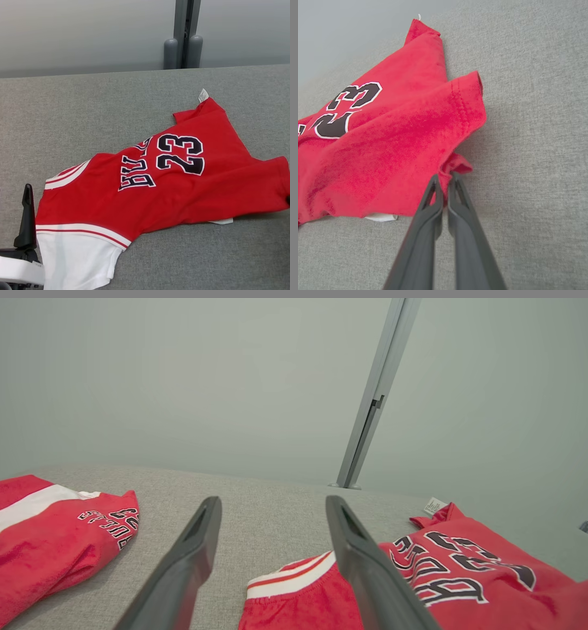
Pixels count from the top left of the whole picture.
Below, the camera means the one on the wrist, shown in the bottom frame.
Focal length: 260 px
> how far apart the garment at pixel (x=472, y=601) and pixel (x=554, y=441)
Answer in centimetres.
93.6 cm
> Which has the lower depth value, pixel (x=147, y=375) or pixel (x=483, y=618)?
Pixel (x=483, y=618)
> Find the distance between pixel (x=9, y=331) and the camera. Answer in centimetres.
49.9 cm
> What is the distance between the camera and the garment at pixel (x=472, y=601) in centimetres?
20.4 cm
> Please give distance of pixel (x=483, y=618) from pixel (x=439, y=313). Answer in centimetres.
67.7 cm
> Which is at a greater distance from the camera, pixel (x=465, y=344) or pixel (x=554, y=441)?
Pixel (x=554, y=441)
